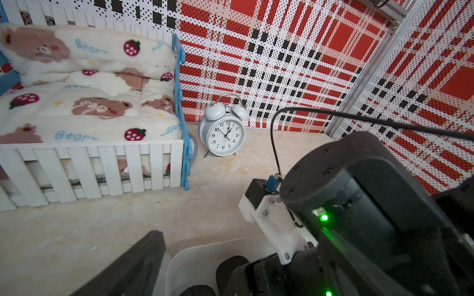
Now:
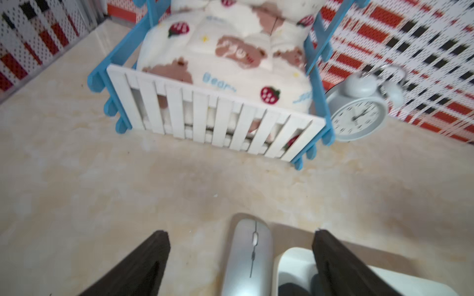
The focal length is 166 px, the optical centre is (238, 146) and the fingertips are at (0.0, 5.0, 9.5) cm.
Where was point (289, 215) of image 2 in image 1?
[184, 233]
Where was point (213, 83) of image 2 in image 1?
[69, 137]
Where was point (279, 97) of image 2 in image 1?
[145, 134]
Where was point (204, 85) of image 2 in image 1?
[57, 141]
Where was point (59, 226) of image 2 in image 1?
out of view
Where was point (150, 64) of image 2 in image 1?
out of view
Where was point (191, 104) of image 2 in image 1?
[37, 162]
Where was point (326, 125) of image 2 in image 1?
[184, 143]
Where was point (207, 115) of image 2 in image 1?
[63, 169]
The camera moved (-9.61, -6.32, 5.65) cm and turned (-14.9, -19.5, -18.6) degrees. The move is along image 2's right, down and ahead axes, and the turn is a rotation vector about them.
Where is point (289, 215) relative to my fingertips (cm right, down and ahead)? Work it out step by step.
Match in image 1: (184, 233)
Lens distortion: small
Corrected for the turn = (184, 233) rotated by (14.9, 19.5, 18.6) degrees = (229, 171)
Parallax in x = 229 − 289 = -60 px
Pixels from centre = 229 − 238 = -9 px
Depth = (focal length × move right − pixels from centre × move ahead) ÷ parallax = (166 × (-9.61) − (-9) × 5.65) ÷ (-60) = (-1595.26 − (-50.85)) ÷ (-60) = -1544.41 ÷ (-60) = 25.7 cm
Right of the camera ≈ 7.9 cm
Down from the camera ≈ 10.1 cm
From the fingertips = (right, down, depth) − fingertips = (7.9, 10.1, 25.7) − (0.0, 5.0, 9.5) = (7.9, 5.1, 16.2) cm
Is that point where the fingertips would close? no
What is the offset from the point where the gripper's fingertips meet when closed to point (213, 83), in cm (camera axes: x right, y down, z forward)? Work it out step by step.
Match in image 1: (69, 137)
Lens distortion: small
Corrected for the turn = (69, 137) rotated by (14.9, 19.5, 18.6) degrees = (164, 61)
Parallax in x = 164 − 213 = -49 px
Pixels from centre = 164 − 238 = -74 px
Depth = (focal length × move right − pixels from centre × move ahead) ÷ parallax = (166 × (-9.61) − (-74) × 5.65) ÷ (-49) = (-1595.26 − (-418.1)) ÷ (-49) = -1177.16 ÷ (-49) = 24.0 cm
Right of the camera ≈ -3.6 cm
Down from the camera ≈ -8.6 cm
From the fingertips = (right, down, depth) − fingertips = (-3.6, -8.6, 24.0) − (0.0, 5.0, 9.5) = (-3.6, -13.6, 14.5) cm
Is that point where the fingertips would close? no
